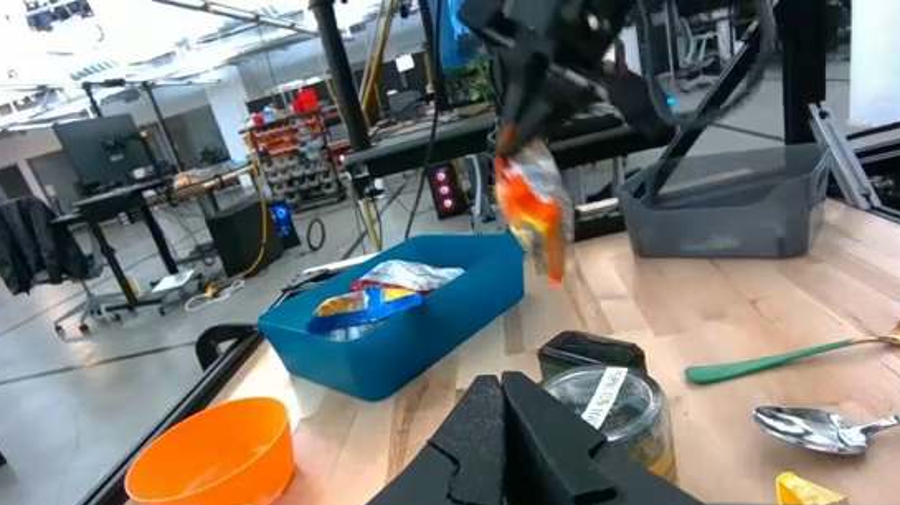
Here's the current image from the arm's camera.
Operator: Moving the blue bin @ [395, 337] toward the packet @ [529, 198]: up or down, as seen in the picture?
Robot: up
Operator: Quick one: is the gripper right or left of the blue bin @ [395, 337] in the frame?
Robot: right
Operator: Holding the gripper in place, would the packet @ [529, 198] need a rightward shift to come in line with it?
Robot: No.
